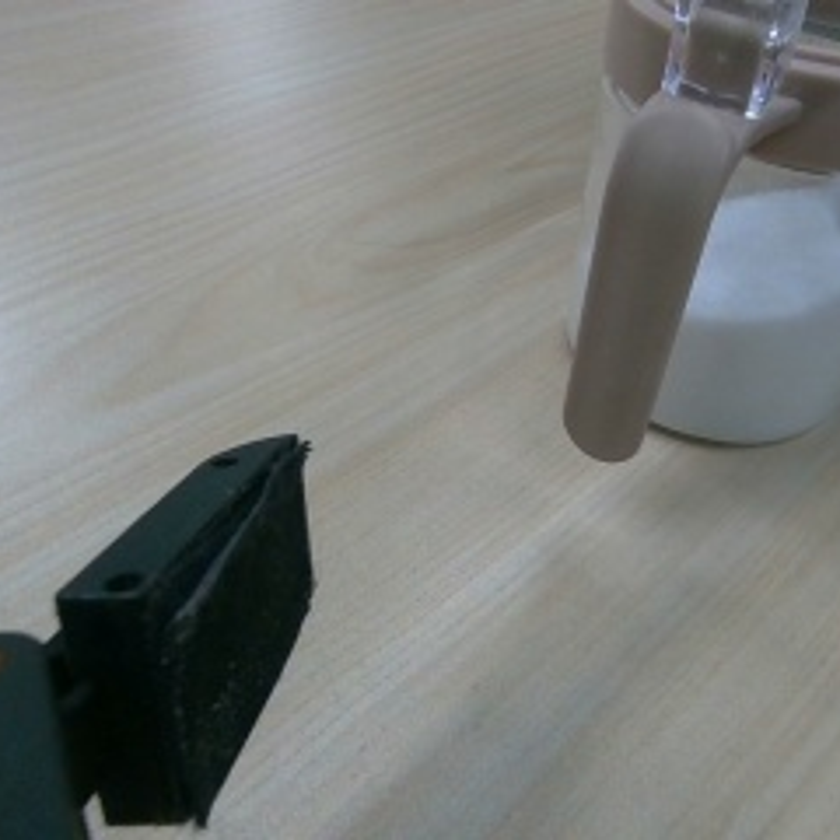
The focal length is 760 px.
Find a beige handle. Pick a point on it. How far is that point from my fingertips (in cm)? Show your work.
Where the fingertips would meet: at (600, 470), depth ≈ 11.4 cm
Beige handle: at (687, 138), depth ≈ 11.5 cm
Forward = object depth - fingertip depth = 11.5 - 11.4 = 0.1 cm
Right of the fingertips ≈ 1.3 cm
Down from the fingertips ≈ -5.0 cm
Straight-line distance = sqrt(forward^2 + right^2 + down^2) = sqrt(0.1^2 + 1.3^2 + (-5.0)^2) = 5.2 cm
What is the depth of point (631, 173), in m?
0.119
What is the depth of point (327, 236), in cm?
24.0
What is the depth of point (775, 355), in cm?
17.0
